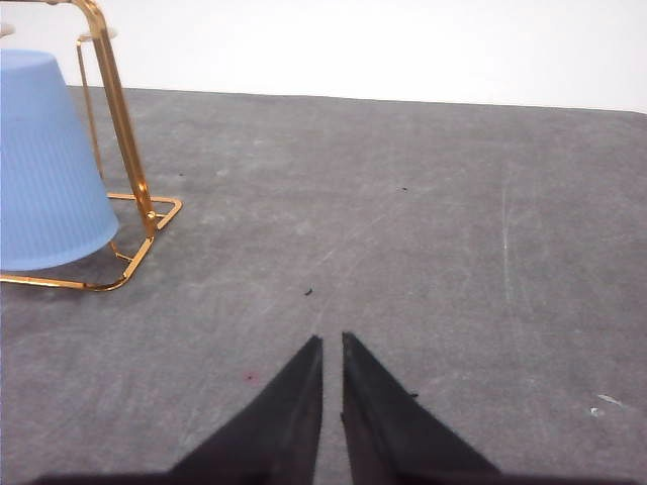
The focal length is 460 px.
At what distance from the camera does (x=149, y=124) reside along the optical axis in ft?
1.91

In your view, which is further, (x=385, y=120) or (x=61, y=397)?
(x=385, y=120)

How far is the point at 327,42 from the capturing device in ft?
2.14

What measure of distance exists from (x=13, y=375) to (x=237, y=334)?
0.12 metres

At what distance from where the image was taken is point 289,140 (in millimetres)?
545

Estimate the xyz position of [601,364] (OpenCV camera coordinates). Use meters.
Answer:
(0.156, 0.072, 0.268)

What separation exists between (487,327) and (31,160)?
0.28 metres

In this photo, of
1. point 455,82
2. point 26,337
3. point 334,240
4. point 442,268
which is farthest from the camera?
point 455,82

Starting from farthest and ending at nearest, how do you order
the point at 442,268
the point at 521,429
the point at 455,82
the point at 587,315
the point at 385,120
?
the point at 455,82 → the point at 385,120 → the point at 442,268 → the point at 587,315 → the point at 521,429

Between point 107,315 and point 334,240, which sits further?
point 334,240

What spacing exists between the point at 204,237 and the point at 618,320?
0.991 ft

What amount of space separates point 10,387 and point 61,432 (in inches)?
1.91

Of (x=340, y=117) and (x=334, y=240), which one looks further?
(x=340, y=117)

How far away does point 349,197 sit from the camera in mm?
432

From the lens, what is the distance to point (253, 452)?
0.07m

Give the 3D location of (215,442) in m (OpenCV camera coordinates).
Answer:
(-0.019, 0.033, 0.074)

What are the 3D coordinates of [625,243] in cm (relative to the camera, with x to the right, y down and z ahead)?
(23.8, 0.1, 37.4)

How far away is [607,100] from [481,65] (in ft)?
0.61

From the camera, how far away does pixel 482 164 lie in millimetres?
500

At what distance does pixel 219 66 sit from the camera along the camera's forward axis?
2.253ft

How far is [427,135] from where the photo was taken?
569 millimetres

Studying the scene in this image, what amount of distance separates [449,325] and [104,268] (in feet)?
0.81

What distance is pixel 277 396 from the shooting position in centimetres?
9.0
